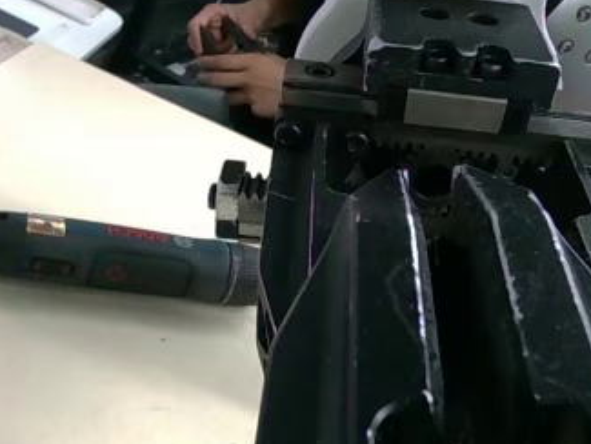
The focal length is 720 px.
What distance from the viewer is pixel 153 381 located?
38.2cm

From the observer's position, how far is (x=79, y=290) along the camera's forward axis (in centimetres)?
41.2

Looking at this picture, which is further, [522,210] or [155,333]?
[155,333]

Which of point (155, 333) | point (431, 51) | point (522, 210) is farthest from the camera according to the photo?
point (155, 333)

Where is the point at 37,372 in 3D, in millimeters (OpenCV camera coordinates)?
(-120, 69, 361)

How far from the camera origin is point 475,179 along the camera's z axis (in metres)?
0.08

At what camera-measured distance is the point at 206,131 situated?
628 millimetres

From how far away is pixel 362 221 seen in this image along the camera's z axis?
7.5cm

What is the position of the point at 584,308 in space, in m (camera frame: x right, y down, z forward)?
(0.026, 0.008, 0.064)

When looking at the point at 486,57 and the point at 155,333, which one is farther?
the point at 155,333

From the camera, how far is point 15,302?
38.9 centimetres

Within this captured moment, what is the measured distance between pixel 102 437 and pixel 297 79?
10.32 inches

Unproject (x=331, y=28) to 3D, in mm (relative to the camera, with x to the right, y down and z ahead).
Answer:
(8, -40, 147)

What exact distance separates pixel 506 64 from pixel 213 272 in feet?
1.09

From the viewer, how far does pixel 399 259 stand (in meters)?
0.07

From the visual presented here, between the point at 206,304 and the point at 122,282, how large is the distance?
5.0 cm

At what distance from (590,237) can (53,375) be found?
310mm

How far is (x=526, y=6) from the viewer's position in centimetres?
13.4

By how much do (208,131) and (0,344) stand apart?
0.30 meters

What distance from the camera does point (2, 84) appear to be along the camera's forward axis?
0.56 metres

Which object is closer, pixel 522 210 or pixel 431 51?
pixel 522 210

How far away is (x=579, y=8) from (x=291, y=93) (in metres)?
0.13

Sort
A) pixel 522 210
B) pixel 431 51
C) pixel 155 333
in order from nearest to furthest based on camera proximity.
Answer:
1. pixel 522 210
2. pixel 431 51
3. pixel 155 333
